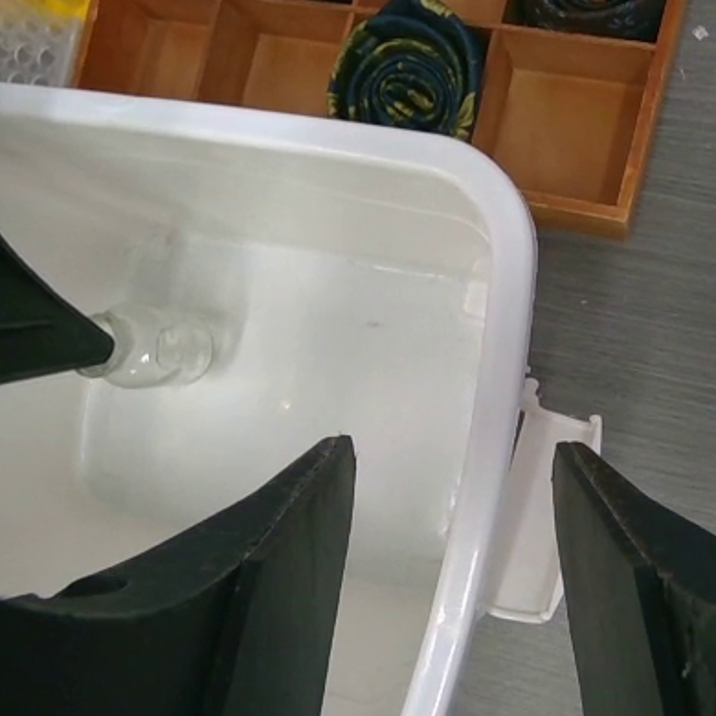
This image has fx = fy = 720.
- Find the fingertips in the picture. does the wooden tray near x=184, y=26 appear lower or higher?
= higher
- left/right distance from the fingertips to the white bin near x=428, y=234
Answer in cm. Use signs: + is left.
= +1.3
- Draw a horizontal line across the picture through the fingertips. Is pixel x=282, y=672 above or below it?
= below
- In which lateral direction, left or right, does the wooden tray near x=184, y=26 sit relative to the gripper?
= left
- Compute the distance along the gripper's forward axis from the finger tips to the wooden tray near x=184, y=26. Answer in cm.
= 39.1
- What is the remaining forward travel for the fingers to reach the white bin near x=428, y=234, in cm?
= 18.0
